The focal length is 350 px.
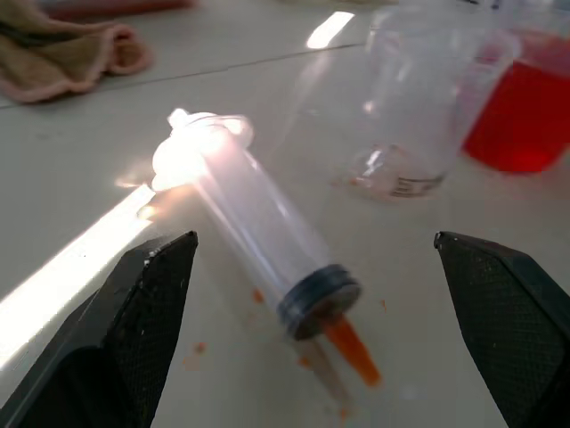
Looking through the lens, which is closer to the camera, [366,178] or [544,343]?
[544,343]

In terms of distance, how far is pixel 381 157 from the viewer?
8.77 inches

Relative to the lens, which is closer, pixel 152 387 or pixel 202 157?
pixel 152 387

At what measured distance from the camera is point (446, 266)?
100 millimetres

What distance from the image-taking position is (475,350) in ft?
0.270

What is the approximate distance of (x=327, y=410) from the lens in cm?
13.0

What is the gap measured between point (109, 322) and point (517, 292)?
0.246ft

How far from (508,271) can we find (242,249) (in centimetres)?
10.2

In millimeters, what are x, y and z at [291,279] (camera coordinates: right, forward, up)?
(2, 136, -25)

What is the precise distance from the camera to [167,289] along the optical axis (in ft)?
0.254

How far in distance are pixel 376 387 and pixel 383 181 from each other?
0.125 meters

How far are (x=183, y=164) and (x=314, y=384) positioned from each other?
123mm

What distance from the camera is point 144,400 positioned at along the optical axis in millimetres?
66

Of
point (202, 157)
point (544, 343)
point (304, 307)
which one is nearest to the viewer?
point (544, 343)

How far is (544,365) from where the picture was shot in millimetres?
60

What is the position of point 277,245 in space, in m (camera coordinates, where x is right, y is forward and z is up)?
(-0.004, 0.145, -0.013)

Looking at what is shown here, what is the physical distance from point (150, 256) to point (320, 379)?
96 millimetres

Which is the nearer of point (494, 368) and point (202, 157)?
point (494, 368)

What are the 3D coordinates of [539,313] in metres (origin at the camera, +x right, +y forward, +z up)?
(0.045, 0.062, -0.018)

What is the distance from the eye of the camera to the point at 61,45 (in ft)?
0.969

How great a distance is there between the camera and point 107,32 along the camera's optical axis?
29.7cm

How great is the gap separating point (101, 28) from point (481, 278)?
361mm

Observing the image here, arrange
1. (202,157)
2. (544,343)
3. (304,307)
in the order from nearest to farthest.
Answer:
1. (544,343)
2. (304,307)
3. (202,157)
